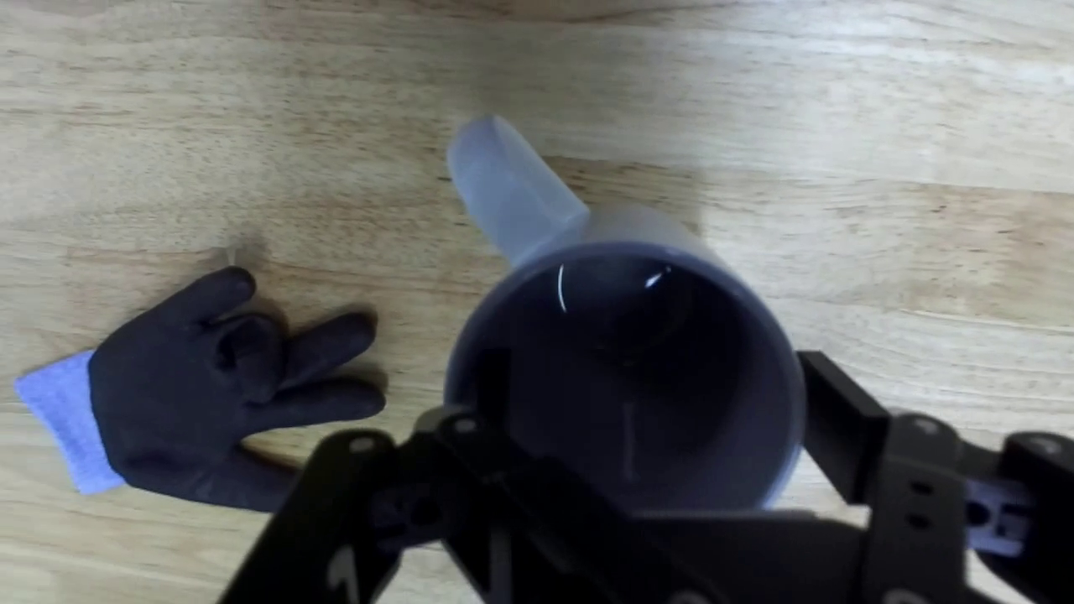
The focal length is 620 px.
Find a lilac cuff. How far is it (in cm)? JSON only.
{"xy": [72, 416], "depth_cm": 31.4}
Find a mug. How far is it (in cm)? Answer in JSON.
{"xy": [637, 336], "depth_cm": 25.5}
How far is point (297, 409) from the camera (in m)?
0.286
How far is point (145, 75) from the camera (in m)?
0.262
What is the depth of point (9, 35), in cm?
26.4
